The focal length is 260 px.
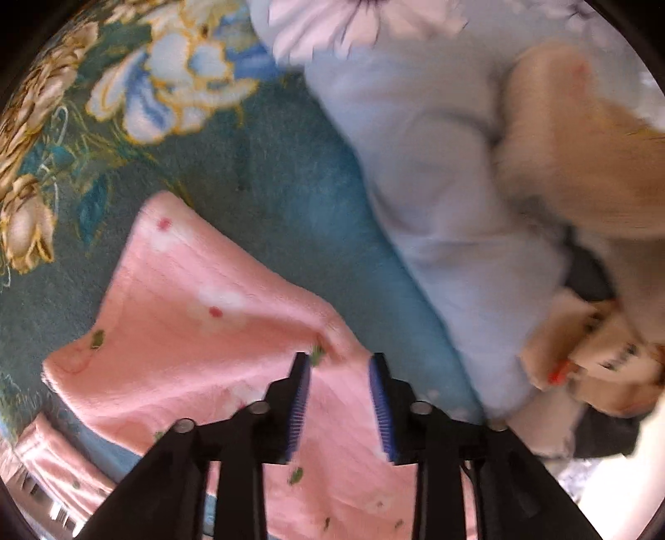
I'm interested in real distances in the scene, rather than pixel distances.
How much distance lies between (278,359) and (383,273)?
0.089 metres

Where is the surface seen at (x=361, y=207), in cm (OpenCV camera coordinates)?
(2.1, -5.3, 16.4)

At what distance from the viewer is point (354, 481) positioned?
203mm

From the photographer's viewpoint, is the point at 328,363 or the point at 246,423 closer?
the point at 246,423

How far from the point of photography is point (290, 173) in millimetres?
154

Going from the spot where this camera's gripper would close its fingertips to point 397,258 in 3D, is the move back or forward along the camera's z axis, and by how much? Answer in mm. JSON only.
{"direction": "forward", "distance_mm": 42}

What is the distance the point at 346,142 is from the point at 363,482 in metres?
0.303

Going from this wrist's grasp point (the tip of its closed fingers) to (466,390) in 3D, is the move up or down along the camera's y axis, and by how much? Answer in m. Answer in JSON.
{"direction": "down", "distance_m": 0.061}

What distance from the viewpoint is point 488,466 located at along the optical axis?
49 millimetres

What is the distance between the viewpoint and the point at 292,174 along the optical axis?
0.505 ft

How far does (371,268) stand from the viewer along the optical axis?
0.171m

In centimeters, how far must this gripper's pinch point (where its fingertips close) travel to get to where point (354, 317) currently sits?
4.9

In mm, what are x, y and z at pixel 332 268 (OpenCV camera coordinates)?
(2, -12, 167)

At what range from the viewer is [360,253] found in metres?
0.168

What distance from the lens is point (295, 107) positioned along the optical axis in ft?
0.483

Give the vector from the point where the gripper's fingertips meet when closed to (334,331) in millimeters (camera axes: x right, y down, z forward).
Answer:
(3, -9, 17)

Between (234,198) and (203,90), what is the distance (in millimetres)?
100

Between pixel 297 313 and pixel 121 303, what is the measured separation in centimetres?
12.7

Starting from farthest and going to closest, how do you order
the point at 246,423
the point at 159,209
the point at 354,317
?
the point at 354,317, the point at 159,209, the point at 246,423

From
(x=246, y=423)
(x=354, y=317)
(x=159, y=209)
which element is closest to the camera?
(x=246, y=423)

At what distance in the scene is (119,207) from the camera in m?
0.134

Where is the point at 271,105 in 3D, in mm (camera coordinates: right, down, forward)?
(-41, -128, 144)

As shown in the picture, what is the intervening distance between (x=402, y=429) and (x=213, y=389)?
0.411 feet

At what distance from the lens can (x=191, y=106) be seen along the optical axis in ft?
0.439

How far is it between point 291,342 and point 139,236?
120 mm

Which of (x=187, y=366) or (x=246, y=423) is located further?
(x=187, y=366)
